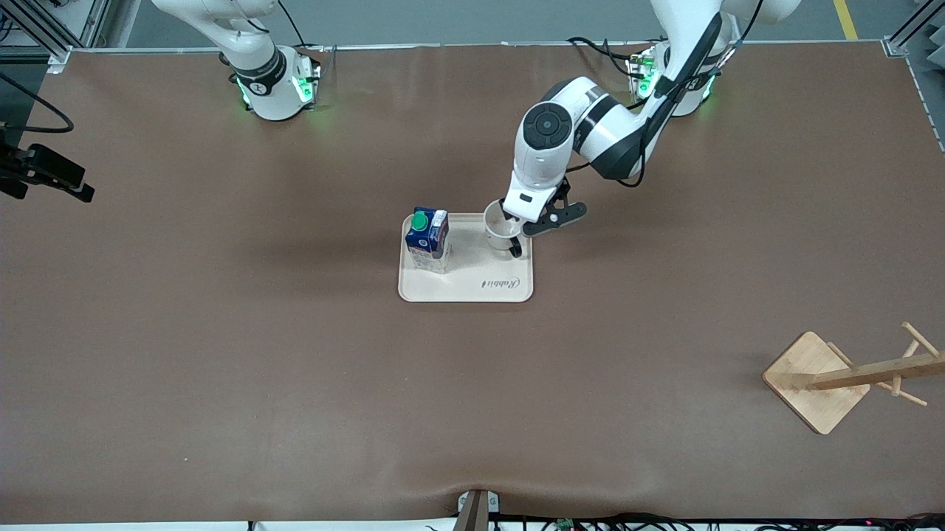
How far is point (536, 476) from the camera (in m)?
0.956
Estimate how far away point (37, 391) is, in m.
1.046
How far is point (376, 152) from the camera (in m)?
1.244
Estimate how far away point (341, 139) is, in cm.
126.1
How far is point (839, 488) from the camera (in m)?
0.952
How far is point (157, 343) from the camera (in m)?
1.082
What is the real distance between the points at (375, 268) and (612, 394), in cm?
59.5
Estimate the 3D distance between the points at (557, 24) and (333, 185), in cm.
172.8
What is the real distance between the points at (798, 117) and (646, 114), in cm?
85.4
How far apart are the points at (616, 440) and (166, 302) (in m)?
1.040
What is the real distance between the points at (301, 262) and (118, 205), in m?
0.497
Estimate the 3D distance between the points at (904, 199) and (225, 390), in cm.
163.0
